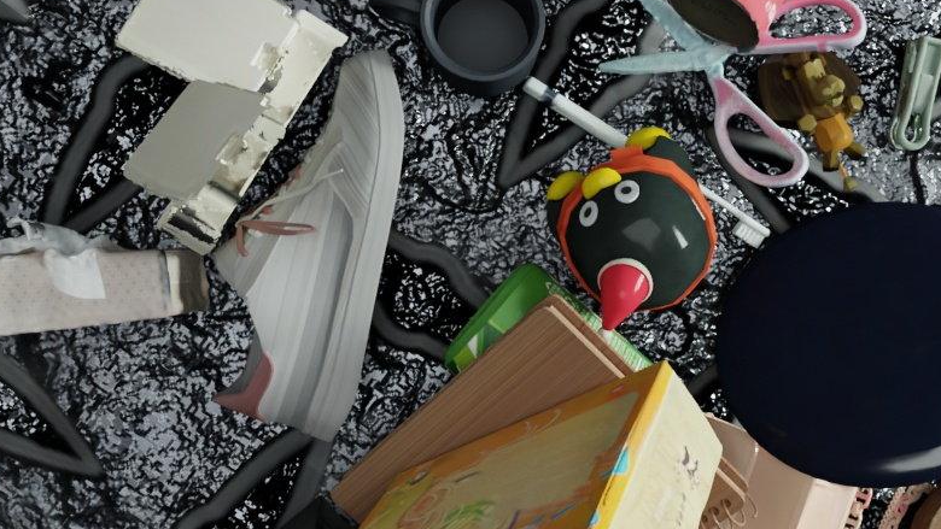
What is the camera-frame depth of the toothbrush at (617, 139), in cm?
71.7
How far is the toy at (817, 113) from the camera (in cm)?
70.5
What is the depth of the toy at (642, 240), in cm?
66.3
